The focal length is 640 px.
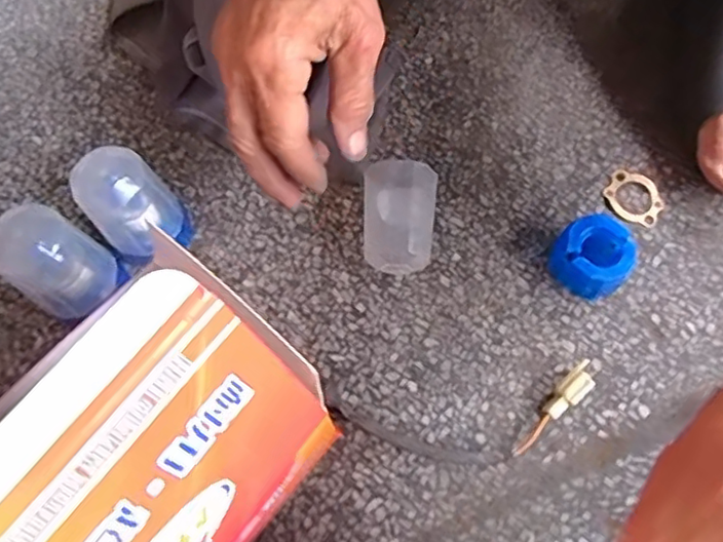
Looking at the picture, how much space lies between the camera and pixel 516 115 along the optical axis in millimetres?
428

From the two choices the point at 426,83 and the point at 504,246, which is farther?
the point at 426,83

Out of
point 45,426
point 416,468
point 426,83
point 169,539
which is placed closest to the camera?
point 45,426

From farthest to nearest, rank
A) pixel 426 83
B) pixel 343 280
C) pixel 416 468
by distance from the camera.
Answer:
1. pixel 426 83
2. pixel 343 280
3. pixel 416 468

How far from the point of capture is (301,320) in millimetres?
384

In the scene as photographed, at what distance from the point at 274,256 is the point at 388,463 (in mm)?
139

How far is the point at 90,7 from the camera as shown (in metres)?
0.468

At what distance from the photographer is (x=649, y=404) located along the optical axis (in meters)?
0.363

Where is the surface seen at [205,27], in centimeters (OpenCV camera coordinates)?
(-9.3, -14.9, 37.8)

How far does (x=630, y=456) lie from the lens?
0.355m

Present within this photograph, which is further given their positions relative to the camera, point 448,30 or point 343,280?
point 448,30

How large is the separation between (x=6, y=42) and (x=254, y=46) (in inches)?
11.80

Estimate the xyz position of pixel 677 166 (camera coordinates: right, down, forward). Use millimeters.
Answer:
(212, -71, 408)

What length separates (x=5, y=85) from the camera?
0.449 metres

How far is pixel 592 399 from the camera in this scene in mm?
365

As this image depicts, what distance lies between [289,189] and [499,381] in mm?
163

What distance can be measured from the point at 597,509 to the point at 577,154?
219 millimetres

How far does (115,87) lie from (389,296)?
9.55 inches

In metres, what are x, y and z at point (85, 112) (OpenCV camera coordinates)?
(-0.187, -0.111, 0.438)

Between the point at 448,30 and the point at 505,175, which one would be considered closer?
the point at 505,175

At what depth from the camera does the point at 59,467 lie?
6.56 inches

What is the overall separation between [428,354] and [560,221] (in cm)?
12.2

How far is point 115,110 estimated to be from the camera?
43.7 cm
